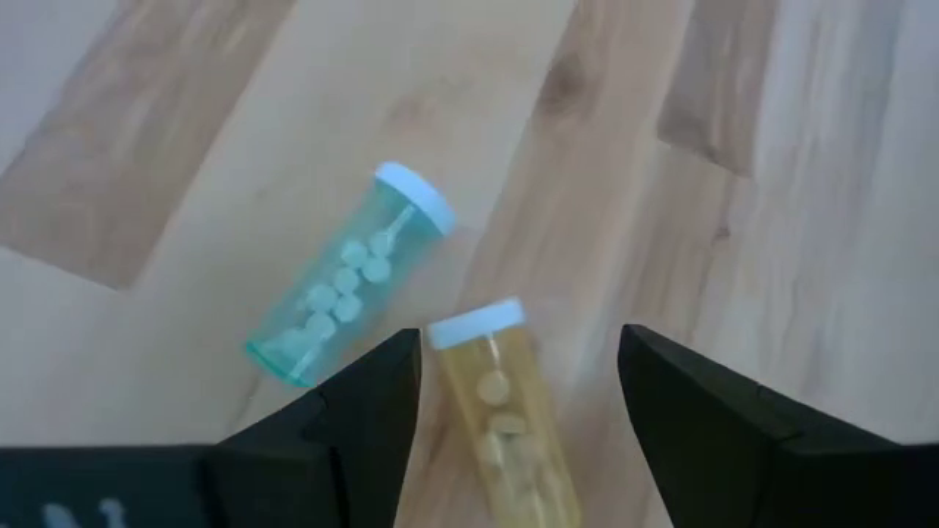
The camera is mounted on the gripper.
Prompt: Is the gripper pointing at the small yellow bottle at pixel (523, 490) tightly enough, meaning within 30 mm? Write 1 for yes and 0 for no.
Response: 0

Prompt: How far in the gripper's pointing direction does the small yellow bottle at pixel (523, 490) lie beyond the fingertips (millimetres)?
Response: 10 mm

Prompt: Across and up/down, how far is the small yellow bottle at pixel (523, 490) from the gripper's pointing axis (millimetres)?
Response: right by 4 mm, then down by 54 mm

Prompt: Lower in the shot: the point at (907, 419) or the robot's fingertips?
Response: the point at (907, 419)

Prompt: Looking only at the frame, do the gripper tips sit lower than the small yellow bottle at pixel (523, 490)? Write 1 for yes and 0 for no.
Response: 0

